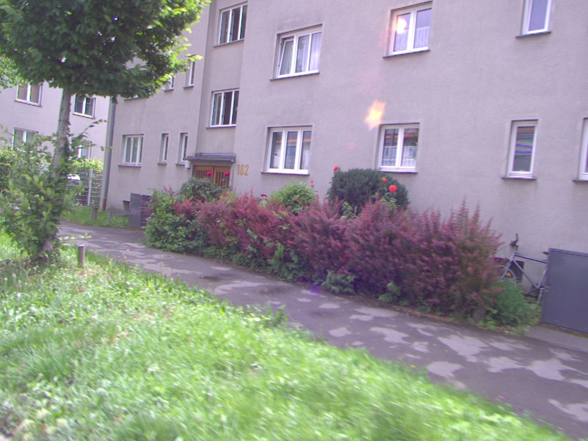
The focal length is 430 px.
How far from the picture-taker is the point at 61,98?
5.48 metres

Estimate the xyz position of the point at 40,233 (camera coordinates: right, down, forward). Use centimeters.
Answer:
(-302, 15, 538)

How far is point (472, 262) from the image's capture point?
563 centimetres

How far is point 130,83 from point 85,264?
8.12 ft

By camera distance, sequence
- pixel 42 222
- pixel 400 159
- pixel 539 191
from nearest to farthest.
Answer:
pixel 42 222 → pixel 539 191 → pixel 400 159

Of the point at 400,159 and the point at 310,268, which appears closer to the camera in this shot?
the point at 310,268

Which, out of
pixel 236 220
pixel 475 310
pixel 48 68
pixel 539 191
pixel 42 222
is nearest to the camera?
pixel 48 68

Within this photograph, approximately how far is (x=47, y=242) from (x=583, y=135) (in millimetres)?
8383

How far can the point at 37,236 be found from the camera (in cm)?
539

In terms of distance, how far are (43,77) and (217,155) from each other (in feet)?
29.5

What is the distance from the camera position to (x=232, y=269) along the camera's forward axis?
844 cm

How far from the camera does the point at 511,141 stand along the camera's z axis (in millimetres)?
7879

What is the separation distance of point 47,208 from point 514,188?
7.45 m

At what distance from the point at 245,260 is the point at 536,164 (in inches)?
229

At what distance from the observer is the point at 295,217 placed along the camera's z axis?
8705 mm

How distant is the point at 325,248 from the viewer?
23.4ft

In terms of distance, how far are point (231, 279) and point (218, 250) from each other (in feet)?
7.41

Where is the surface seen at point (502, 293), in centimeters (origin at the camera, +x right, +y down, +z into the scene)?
(283, 95, 561)

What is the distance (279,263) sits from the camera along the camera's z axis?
7.86 metres

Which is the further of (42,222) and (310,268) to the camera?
(310,268)

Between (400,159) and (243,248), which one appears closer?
(243,248)

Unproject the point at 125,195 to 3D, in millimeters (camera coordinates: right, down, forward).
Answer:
(-6642, -957, 17610)

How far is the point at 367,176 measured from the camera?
8178mm
